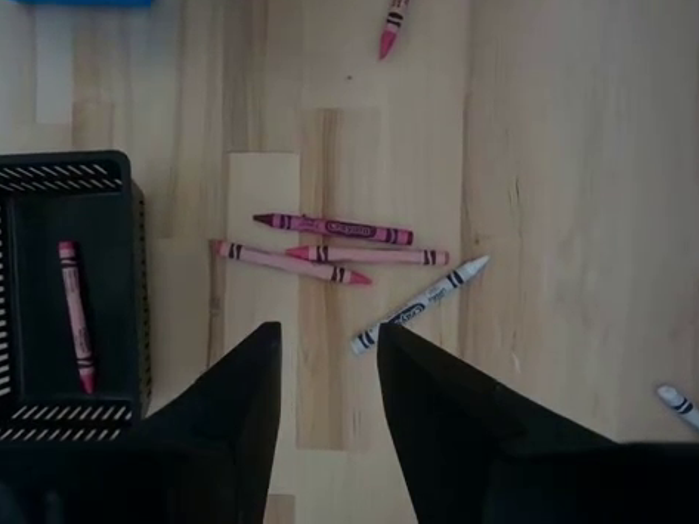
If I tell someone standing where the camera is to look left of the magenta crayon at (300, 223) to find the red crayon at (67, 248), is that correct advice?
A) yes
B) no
A
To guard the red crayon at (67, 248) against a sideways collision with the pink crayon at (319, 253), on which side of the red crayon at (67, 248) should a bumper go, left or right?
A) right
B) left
A
